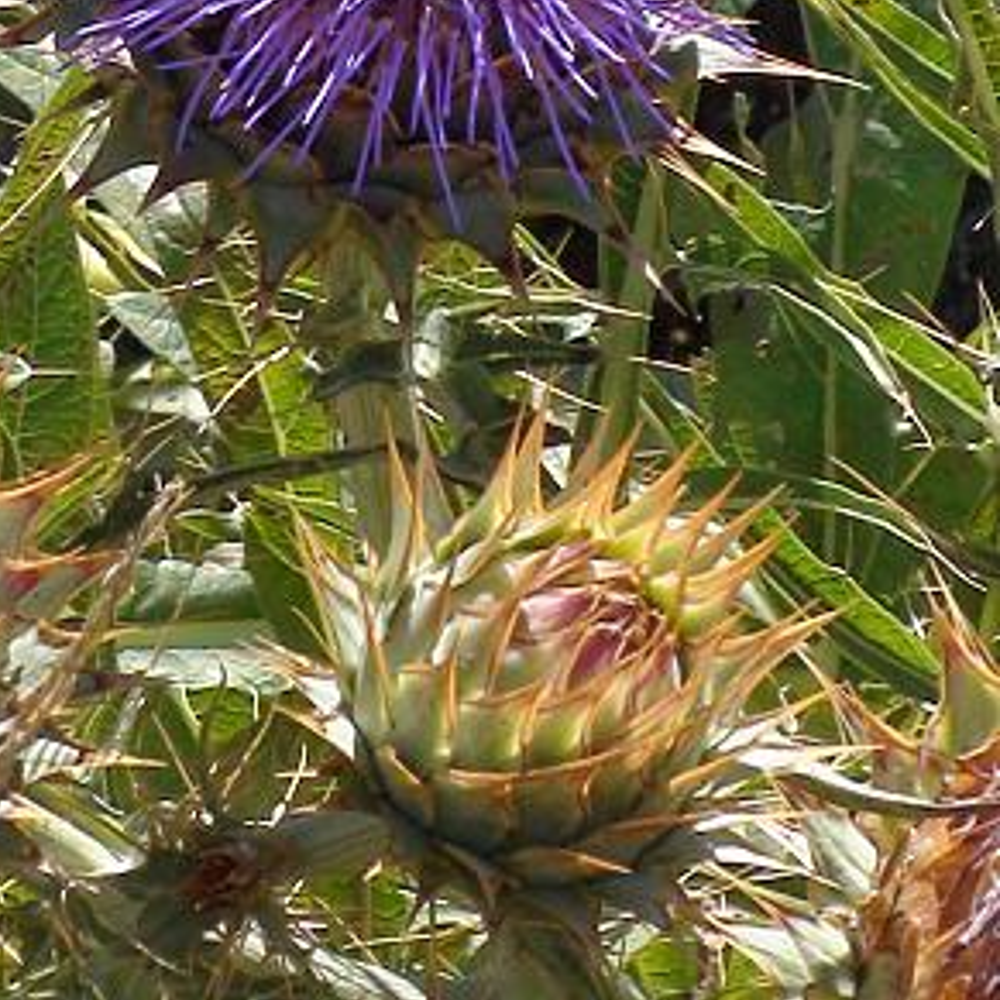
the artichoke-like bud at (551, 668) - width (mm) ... 50
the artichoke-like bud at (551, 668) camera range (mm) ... 598
